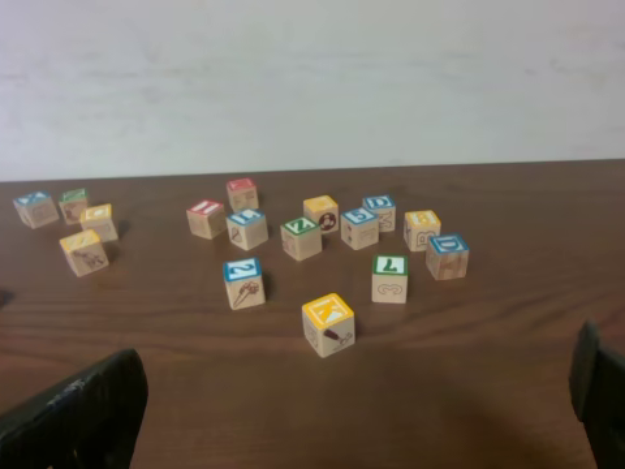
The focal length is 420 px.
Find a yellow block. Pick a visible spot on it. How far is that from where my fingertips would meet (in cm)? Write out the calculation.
Where the fingertips would meet: at (352, 387), depth ≈ 9.5 cm
Yellow block: at (330, 323), depth ≈ 30.1 cm
Ahead = object depth − fingertip depth = 30.1 − 9.5 = 20.6 cm
Right of the fingertips ≈ -1.7 cm
Down from the fingertips ≈ 3.0 cm
Straight-line distance = √(ahead² + right² + down²) = √(20.6² + (-1.7)² + 3.0²) = 20.9 cm
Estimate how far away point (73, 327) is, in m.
0.35
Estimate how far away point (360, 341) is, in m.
0.33
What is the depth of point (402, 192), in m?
0.55
